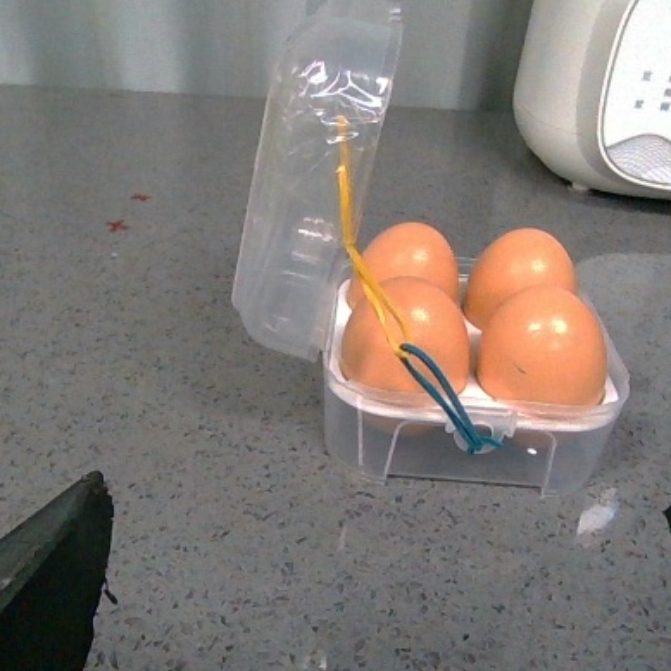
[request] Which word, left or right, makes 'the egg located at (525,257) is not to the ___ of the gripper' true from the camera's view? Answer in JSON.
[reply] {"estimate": "left"}
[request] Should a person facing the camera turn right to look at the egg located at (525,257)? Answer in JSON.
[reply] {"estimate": "no"}
